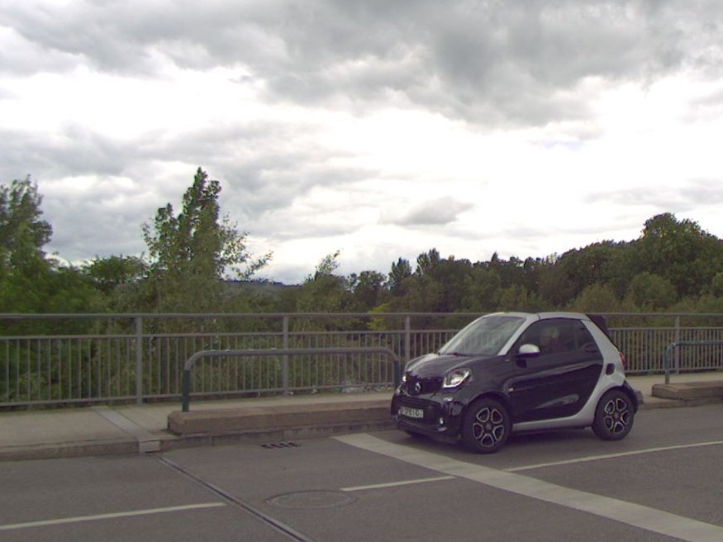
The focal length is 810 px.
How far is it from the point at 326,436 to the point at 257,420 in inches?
35.1

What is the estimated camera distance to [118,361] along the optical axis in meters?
14.6

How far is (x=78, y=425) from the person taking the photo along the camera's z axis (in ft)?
32.4

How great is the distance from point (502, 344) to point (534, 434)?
141 centimetres

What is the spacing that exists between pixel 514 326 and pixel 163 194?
50.0 feet

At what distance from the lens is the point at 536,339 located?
382 inches

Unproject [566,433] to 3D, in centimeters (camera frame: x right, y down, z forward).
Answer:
(253, 192, 977)

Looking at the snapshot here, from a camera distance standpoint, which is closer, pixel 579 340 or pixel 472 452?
pixel 472 452

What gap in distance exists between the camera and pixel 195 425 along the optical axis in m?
9.64

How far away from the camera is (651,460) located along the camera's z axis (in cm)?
781

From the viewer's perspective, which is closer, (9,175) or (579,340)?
(579,340)

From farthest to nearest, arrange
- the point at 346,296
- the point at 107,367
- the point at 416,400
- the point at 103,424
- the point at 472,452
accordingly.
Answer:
1. the point at 346,296
2. the point at 107,367
3. the point at 103,424
4. the point at 416,400
5. the point at 472,452

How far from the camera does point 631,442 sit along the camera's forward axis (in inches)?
356

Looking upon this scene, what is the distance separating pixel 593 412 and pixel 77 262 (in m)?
15.0

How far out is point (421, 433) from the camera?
9.88 meters

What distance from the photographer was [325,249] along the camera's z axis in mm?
19380

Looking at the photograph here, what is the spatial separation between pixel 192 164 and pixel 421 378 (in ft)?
49.3

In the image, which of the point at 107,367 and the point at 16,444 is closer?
the point at 16,444

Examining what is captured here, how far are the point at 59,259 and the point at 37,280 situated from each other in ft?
6.09

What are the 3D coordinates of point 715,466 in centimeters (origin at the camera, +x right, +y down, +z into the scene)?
(338, 179, 744)

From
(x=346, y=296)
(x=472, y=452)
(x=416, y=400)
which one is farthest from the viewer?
(x=346, y=296)

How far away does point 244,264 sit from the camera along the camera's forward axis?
57.7 feet

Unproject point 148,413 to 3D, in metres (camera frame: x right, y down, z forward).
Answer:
(-2.76, 1.81, 10.90)
